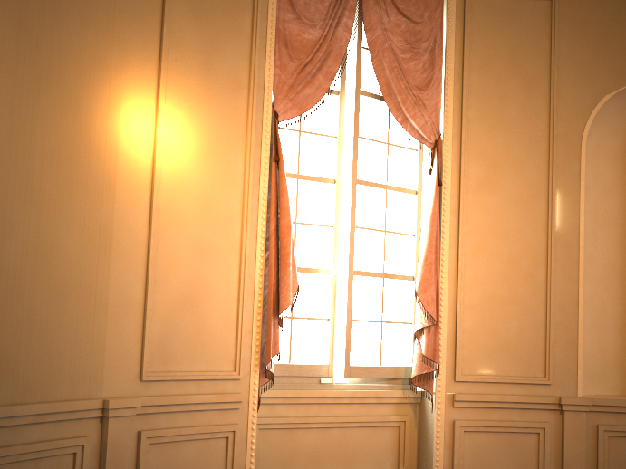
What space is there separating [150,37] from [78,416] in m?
2.05

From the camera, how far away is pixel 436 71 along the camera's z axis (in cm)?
564

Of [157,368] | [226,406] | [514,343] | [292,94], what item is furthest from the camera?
[514,343]

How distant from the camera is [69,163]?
13.0ft

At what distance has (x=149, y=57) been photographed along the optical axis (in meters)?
4.45

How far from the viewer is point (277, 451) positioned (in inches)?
203

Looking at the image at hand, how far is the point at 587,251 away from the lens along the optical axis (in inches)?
231

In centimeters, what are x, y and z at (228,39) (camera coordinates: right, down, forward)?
(-50, -117, 489)

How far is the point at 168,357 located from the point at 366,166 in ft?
6.45

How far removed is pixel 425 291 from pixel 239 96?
1768mm

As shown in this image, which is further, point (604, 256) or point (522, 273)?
point (604, 256)

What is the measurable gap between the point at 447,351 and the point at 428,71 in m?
1.96

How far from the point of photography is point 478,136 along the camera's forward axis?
569 cm

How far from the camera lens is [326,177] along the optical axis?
5497mm

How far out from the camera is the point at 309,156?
545 cm

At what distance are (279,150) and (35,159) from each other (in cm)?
165

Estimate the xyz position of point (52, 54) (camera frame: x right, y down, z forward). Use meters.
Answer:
(-1.24, -0.85, 3.89)

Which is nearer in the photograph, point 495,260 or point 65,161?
point 65,161

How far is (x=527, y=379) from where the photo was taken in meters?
5.51

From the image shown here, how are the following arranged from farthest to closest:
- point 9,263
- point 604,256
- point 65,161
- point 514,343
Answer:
point 604,256
point 514,343
point 65,161
point 9,263

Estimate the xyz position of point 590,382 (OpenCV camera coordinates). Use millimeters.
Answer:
(2036, 1087, 5804)

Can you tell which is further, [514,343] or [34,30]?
[514,343]

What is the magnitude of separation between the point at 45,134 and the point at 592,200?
398 cm
